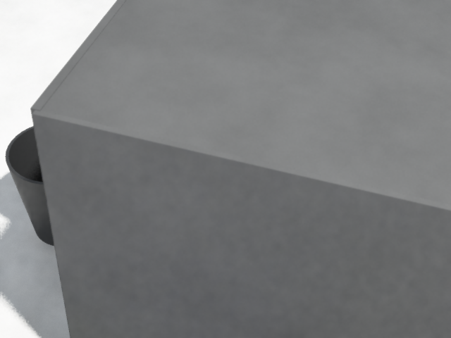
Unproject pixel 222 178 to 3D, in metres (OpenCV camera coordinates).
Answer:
(-0.002, 0.005, 0.337)

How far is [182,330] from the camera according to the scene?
1.459ft

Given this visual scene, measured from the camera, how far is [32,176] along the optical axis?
0.63 metres

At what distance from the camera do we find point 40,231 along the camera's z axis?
2.040 feet

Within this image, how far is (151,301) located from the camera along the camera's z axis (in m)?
0.43

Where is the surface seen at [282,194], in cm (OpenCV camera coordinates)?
(3.0, 1.3, 33.3)

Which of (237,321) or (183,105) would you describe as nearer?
(183,105)

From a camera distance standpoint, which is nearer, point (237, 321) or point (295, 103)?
point (295, 103)

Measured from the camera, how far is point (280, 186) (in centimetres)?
33.0

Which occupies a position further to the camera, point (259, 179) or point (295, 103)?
point (295, 103)

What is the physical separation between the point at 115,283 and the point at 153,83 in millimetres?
142

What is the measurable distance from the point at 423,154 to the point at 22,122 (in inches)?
21.70

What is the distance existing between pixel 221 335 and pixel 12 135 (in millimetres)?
424

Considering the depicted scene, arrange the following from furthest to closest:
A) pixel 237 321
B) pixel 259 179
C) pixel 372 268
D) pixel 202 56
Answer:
pixel 237 321 > pixel 202 56 > pixel 372 268 > pixel 259 179

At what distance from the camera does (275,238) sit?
1.171 ft

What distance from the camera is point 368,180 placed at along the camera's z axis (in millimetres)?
322

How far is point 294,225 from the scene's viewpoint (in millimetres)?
346

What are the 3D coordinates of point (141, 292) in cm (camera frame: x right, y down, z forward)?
(-5.5, 8.2, 42.6)

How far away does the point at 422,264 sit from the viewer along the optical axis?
341mm

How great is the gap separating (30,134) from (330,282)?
357 mm

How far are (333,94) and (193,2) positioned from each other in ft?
0.42

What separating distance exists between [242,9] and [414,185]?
7.21 inches

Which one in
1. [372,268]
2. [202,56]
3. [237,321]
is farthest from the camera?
[237,321]
